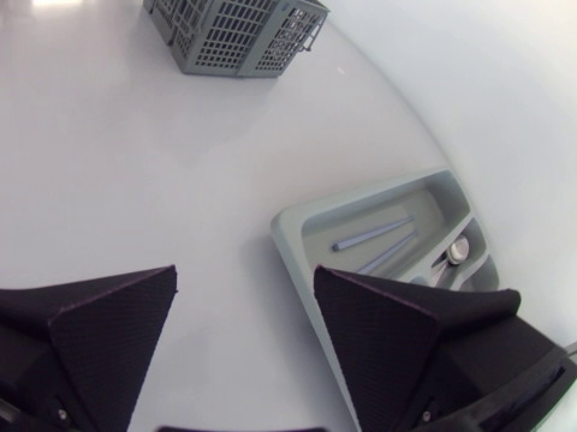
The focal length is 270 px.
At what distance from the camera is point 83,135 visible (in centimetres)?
15.5

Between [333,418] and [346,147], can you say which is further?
[346,147]

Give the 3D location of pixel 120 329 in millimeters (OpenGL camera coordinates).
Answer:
(-42, -31, -57)

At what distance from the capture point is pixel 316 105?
349 mm

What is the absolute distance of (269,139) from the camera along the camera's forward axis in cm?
26.1

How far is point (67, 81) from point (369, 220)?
33.1cm

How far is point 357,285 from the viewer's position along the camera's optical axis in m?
0.081

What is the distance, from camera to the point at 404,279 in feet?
0.685

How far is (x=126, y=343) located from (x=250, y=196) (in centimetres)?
16.5

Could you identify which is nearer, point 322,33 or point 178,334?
point 178,334

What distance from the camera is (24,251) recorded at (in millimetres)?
103

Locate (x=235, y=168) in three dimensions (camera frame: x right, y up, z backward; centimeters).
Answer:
(-4.4, 3.9, -22.1)

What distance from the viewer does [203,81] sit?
0.829 feet

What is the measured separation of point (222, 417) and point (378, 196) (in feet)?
0.730

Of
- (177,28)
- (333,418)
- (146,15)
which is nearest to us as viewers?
(333,418)

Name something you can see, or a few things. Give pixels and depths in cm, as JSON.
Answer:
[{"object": "organizer", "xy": [296, 234], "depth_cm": 17.9}]

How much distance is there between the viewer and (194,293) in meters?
0.158

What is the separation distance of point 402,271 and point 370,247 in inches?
1.93
